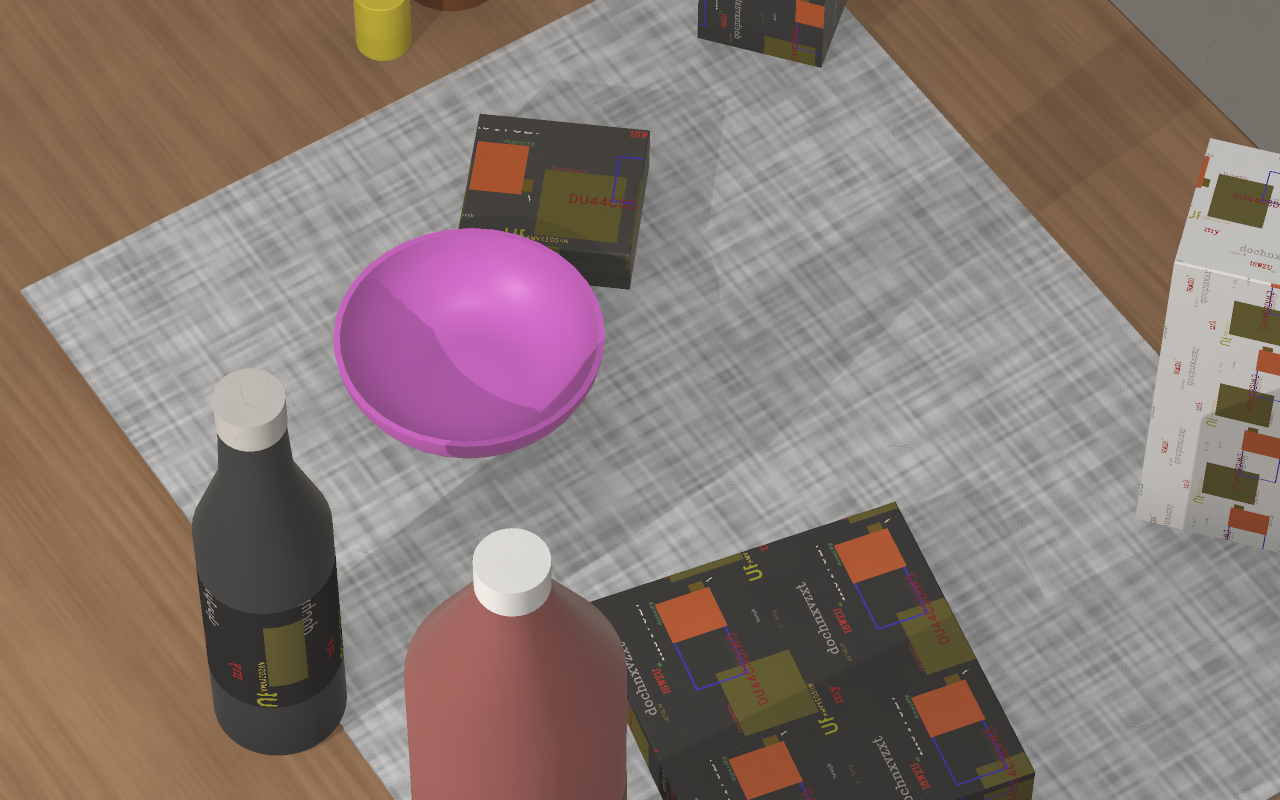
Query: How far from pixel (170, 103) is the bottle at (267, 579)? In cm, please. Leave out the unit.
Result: 41
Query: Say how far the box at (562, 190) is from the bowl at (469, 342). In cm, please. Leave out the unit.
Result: 9
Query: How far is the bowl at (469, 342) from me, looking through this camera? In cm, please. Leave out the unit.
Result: 231
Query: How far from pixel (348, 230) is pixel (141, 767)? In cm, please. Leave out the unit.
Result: 31
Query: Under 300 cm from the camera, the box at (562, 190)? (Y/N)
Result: Y
